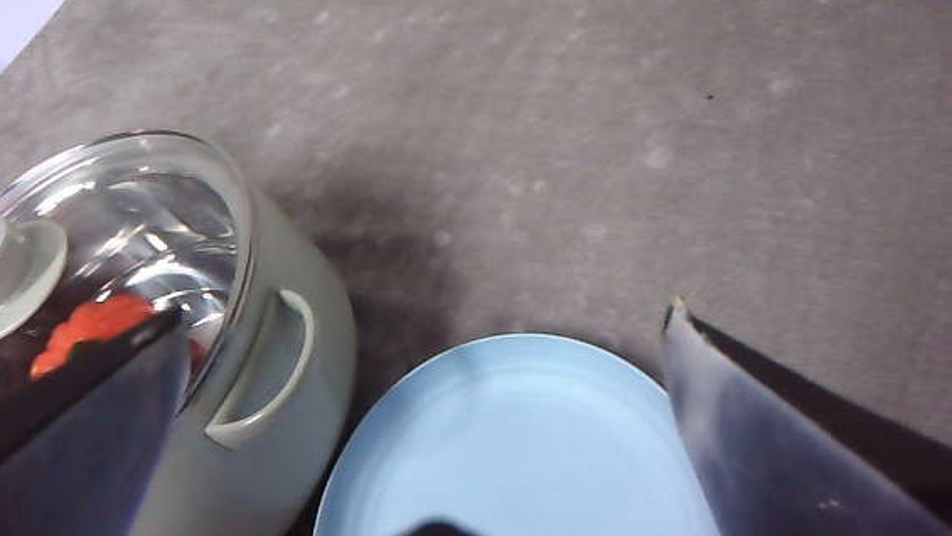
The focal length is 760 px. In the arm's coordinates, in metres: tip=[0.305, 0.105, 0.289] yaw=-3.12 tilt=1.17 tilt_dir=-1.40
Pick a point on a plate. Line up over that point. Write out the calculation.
Plate: at (531, 452)
Spot straight below the gripper: below the image
Offset right in the image ≈ -0.031 m
Offset up in the image ≈ 0.101 m
Image right, in the arm's axes = (cos(yaw), sin(yaw)) = (cos(-3.12), sin(-3.12)) = (-1.000, -0.022)
Image up, in the arm's axes = (-sin(yaw), cos(yaw)) = (0.022, -1.000)
Move = offset right × image right + offset up × image up = -0.031 × (-1.000, -0.022) + 0.101 × (0.022, -1.000) = (0.033, -0.100) m
Goal = tip + move = (0.305, 0.105) + (0.033, -0.100) = (0.338, 0.005) m
Distance to move = √(0.033² + (-0.100)²) = 0.105 m
Lined up before the move (within 0.02 m)? 0.105 ≥ 0.02, so no
